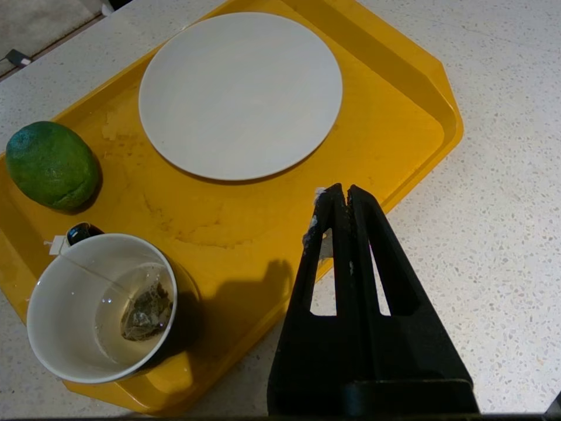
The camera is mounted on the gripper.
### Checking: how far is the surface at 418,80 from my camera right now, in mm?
379 mm

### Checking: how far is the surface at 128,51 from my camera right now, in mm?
445 mm

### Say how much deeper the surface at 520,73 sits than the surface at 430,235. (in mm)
60 mm

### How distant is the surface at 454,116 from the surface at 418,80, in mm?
52 mm

